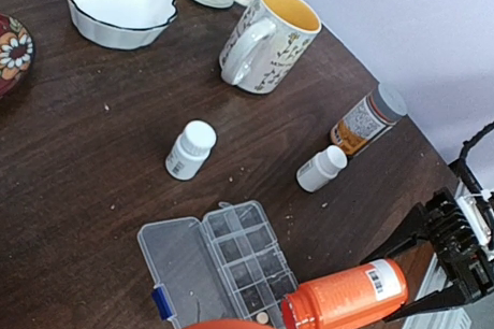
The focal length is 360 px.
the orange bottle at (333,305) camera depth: 26.5 cm.
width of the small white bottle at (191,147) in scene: 3.0 cm.
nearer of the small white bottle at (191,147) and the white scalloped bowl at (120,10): The small white bottle.
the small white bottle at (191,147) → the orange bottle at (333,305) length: 17.9 cm.
